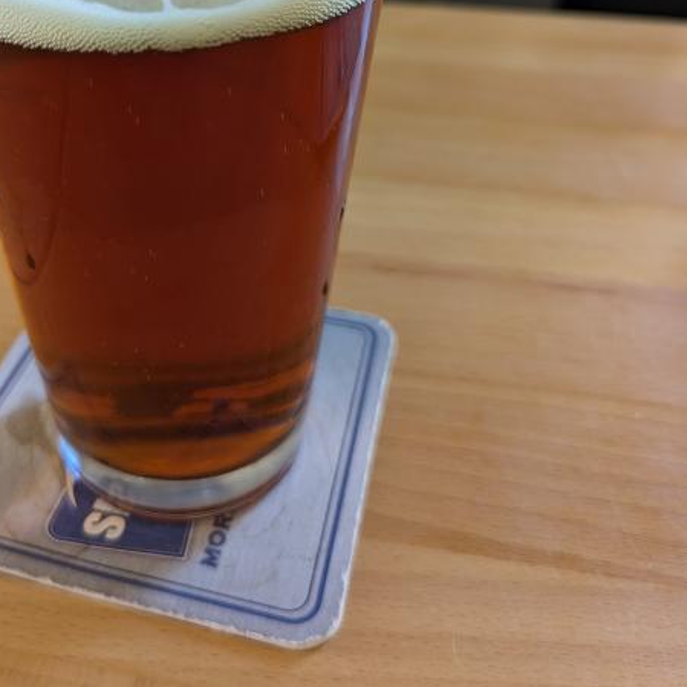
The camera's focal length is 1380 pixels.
the glass of beer at 158,81 ↔ the beer coaster at 164,557 distance: 111 mm
